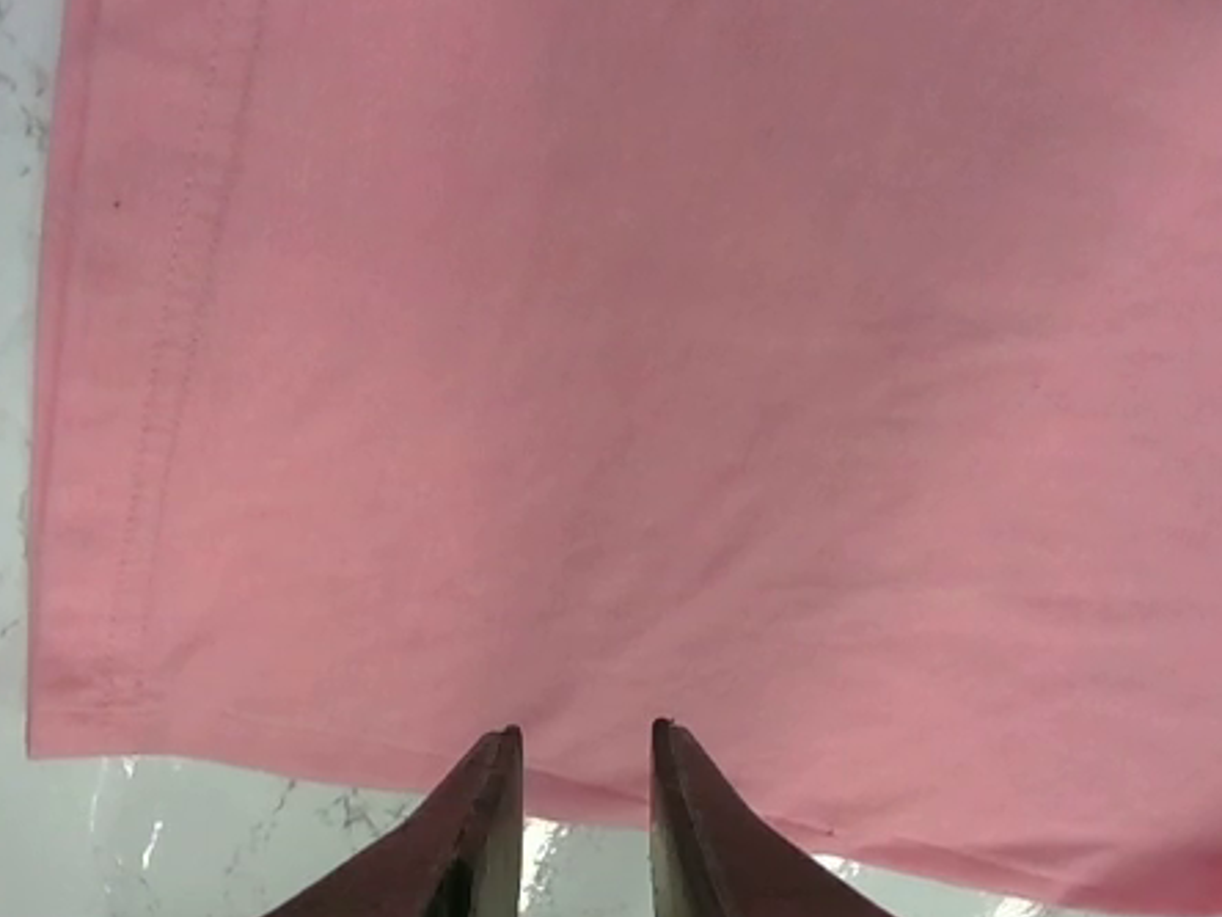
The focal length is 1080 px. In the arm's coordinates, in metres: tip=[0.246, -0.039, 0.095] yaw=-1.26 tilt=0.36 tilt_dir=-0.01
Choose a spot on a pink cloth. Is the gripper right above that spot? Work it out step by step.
Pink cloth: pixel (893, 370)
Spot straight below the gripper: (536, 491)
Offset right in the picture ≈ 0.072 m
Offset up in the picture ≈ 0.023 m
Picture right, in the arm's axes = (cos(yaw), sin(yaw)) = (cos(-1.26), sin(-1.26)) = (0.306, -0.952)
Picture up, in the arm's axes = (-sin(yaw), cos(yaw)) = (0.952, 0.306)
Move = offset right × picture right + offset up × picture up = 0.072 × (0.306, -0.952) + 0.023 × (0.952, 0.306) = (0.044, -0.062) m
New position = tip + move = (0.246, -0.039) + (0.044, -0.062) = (0.290, -0.101) m
Length of the move = √(0.044² + (-0.062)²) = 0.076 m
Lined up (within 0.02 m)? 0.076 ≥ 0.02, so no
